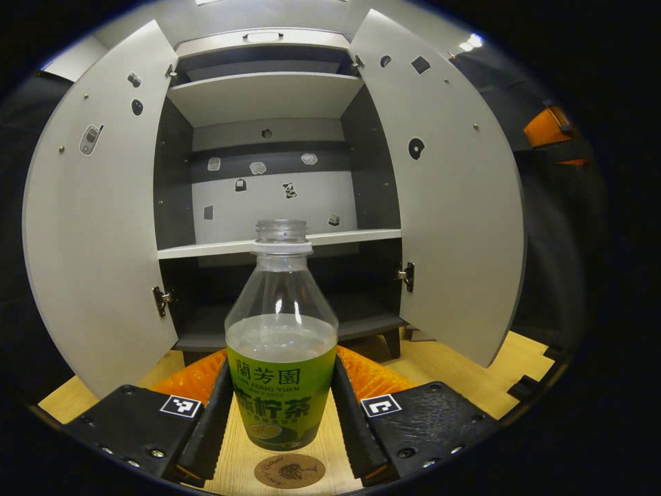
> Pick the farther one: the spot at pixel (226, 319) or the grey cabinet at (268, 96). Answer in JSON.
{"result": "grey cabinet at (268, 96)"}
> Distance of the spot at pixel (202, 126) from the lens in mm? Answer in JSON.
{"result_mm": 517}
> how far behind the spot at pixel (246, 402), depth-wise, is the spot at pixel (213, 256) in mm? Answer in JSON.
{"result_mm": 453}
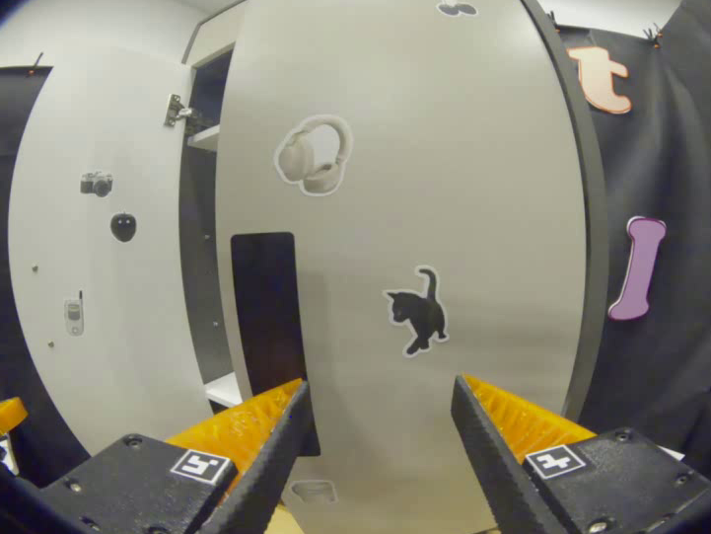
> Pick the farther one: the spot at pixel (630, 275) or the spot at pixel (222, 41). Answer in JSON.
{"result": "spot at pixel (630, 275)"}
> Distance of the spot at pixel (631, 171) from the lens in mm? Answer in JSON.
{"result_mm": 516}
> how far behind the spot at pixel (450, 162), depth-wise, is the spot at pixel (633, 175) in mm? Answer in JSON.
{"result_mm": 300}
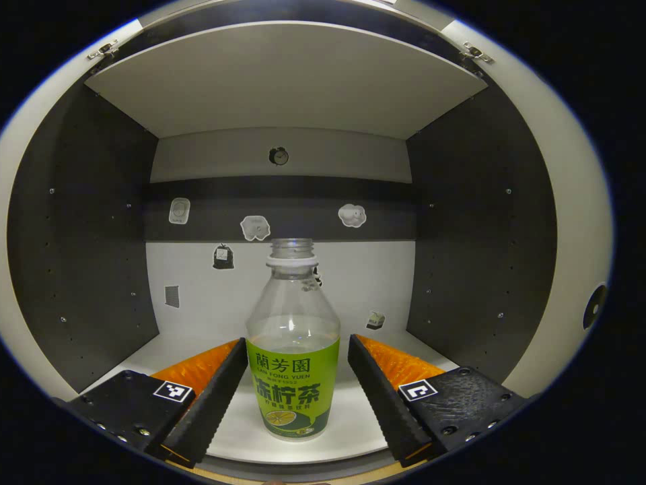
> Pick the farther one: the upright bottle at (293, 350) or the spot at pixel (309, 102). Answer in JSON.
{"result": "spot at pixel (309, 102)"}
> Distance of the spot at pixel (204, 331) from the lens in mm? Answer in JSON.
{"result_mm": 312}
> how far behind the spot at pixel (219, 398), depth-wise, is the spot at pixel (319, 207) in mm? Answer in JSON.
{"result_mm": 261}
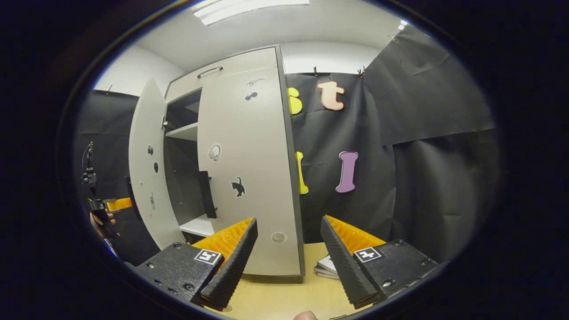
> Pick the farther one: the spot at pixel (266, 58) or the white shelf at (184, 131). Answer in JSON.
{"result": "white shelf at (184, 131)"}
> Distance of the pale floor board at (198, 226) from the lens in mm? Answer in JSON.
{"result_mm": 443}
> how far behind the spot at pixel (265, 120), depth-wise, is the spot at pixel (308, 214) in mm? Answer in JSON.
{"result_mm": 513}
